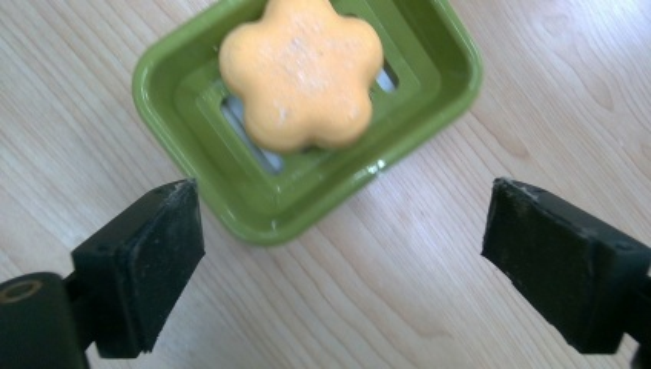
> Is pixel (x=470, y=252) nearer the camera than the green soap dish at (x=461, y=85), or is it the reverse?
The green soap dish at (x=461, y=85)
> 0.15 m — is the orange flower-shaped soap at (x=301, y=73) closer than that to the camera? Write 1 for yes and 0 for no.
1
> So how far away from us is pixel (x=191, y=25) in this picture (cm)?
11.8 cm
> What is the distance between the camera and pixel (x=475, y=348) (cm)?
18.1 cm
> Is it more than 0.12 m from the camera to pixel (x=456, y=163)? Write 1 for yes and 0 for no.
1
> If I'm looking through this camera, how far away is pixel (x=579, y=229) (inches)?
2.5 in
